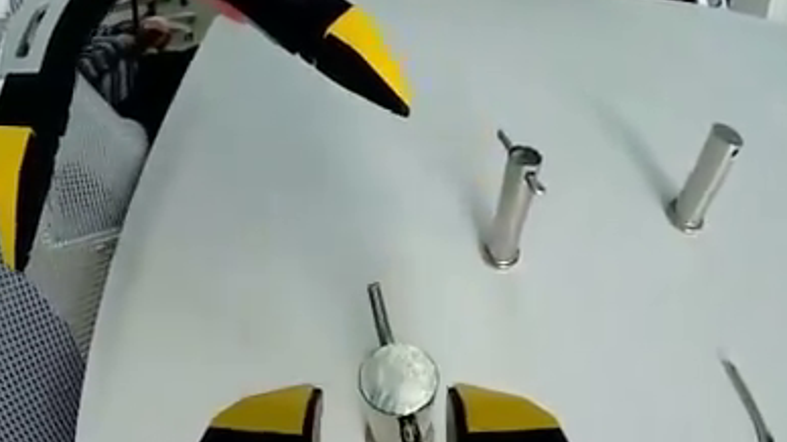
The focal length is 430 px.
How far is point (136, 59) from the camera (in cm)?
78.5
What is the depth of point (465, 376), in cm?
15.8
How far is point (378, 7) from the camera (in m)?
0.45
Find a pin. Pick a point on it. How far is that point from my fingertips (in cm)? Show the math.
Where the fingertips would meet: at (372, 395), depth: about 12.5 cm
Pin: at (396, 380), depth: about 9.6 cm
Forward = object depth - fingertip depth = 9.6 - 12.5 = -2.9 cm
Right of the fingertips: about 0.5 cm
Down from the fingertips: about -1.9 cm
Total distance = sqrt(forward^2 + right^2 + down^2) = sqrt((-2.9)^2 + 0.5^2 + (-1.9)^2) = 3.5 cm
